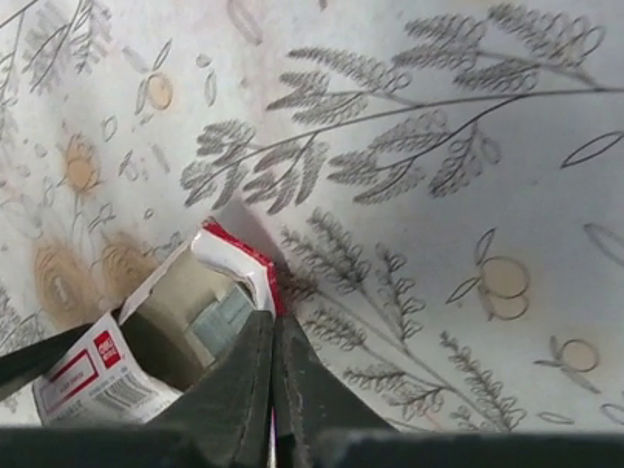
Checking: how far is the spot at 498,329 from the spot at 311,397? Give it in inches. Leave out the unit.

2.1

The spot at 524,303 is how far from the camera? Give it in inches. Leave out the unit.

4.8

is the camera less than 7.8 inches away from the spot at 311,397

yes

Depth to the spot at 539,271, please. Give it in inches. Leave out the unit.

4.7

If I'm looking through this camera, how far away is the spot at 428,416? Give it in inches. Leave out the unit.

5.6

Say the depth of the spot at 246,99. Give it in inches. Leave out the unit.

5.7

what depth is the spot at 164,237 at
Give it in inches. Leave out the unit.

7.0

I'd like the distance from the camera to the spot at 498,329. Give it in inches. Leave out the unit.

5.0

